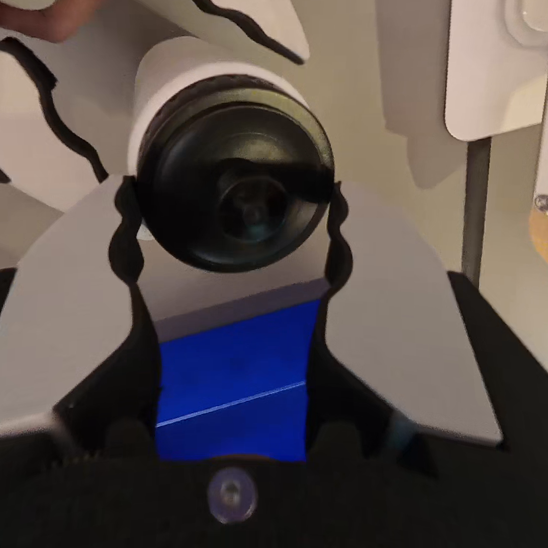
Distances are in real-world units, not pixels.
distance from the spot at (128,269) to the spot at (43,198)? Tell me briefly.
Straight line: 5.8 cm.

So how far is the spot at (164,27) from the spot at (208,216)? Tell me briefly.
approx 21.4 cm

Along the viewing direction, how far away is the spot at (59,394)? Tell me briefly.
Close to 6.4 cm.

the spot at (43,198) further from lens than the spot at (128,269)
Yep

